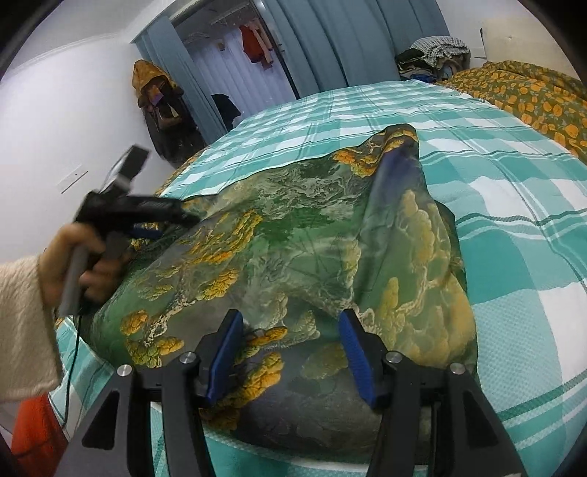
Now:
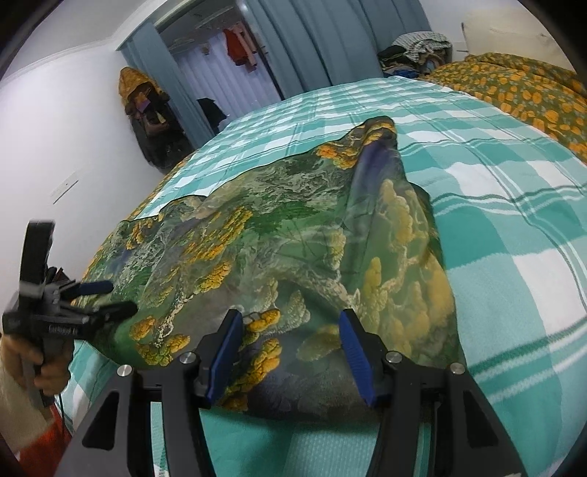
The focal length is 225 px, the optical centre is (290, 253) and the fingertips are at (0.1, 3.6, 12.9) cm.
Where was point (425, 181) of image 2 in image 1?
[448, 197]
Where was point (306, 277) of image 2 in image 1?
[318, 296]
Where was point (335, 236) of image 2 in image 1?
[350, 249]
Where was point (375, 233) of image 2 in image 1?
[393, 250]
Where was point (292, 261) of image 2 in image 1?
[304, 278]
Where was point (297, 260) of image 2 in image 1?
[309, 277]
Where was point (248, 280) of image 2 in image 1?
[255, 292]
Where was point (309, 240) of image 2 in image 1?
[322, 254]
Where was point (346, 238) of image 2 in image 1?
[362, 251]
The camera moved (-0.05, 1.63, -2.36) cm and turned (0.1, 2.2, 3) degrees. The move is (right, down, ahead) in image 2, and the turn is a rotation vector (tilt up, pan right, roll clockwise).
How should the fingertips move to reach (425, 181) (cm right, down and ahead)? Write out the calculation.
Same point in image 1: (448, 197)
Lens distortion: significant, but it mostly cancels in the depth
Without the rotation = (448, 197) rotated by (-0.1, -2.2, -3) degrees = (432, 191)
Parallax in y = 191 − 181 = 10 px
Pixels from centre = 191 − 253 = -62 px
Depth = (focal length × move down − pixels from centre × move ahead) ÷ parallax = (225 × 1.63 − (-62) × (-2.36)) ÷ 10 = (366.75 − 146.32) ÷ 10 = 220.43 ÷ 10 = 22.0 cm
Right of the camera ≈ 15.9 cm
Down from the camera ≈ -8.5 cm
Offset = (right, down, depth) − fingertips = (15.9, -8.5, 22.0) − (0.1, 3.6, 12.9) = (15.8, -12.1, 9.1) cm
Is that point where the fingertips would close? no
